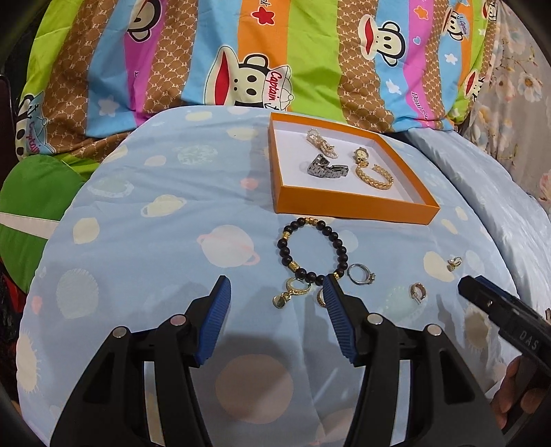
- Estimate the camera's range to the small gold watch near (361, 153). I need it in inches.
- I'd say 12.0 inches.
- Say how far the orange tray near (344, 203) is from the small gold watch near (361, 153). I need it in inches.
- Close to 6.3 inches.
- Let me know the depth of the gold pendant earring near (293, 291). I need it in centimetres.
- Maybe 14.8 centimetres.
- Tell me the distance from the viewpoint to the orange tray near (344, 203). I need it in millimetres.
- Around 193 millimetres.
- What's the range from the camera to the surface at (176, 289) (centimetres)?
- 13.4 centimetres from the camera.
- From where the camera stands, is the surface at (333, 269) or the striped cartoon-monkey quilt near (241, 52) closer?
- That would be the surface at (333, 269).
